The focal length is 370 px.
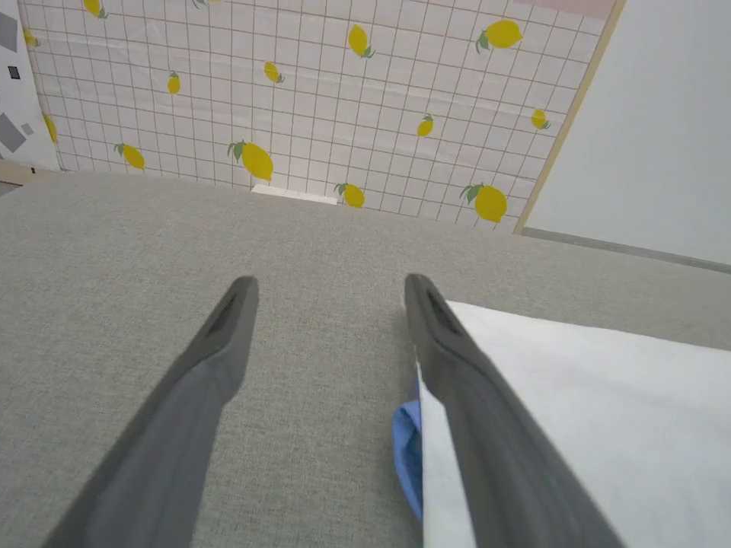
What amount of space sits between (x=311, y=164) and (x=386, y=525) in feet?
2.795

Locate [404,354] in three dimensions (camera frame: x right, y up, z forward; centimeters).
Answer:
(2.6, -5.4, 25.9)

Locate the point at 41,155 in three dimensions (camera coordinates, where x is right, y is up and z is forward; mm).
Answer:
(-914, 336, 913)

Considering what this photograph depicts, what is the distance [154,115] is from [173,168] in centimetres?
13.7

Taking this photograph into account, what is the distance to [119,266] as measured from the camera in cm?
27.4

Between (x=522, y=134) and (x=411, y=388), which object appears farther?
(x=522, y=134)

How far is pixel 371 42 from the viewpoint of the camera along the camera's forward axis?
762mm

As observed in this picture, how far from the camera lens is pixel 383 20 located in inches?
29.15

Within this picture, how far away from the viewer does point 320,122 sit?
85.9 centimetres

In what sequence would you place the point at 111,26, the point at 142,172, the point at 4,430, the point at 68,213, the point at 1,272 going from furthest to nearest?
the point at 142,172 > the point at 111,26 > the point at 68,213 > the point at 1,272 > the point at 4,430

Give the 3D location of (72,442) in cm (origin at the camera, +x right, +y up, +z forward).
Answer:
(-14.5, -8.5, 16.7)

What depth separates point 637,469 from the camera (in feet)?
0.723

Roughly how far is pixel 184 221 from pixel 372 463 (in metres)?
0.279

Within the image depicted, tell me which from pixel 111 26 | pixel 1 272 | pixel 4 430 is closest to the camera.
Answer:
pixel 4 430

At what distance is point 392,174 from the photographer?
3.052 feet

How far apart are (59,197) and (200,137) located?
603mm

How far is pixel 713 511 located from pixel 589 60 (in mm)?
850

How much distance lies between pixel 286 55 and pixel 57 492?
0.852 metres

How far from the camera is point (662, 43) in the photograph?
89.3cm

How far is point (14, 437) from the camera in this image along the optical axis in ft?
0.528

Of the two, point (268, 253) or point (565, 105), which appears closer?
point (268, 253)

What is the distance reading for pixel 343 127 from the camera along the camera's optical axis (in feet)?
2.838

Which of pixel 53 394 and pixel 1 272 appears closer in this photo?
pixel 53 394
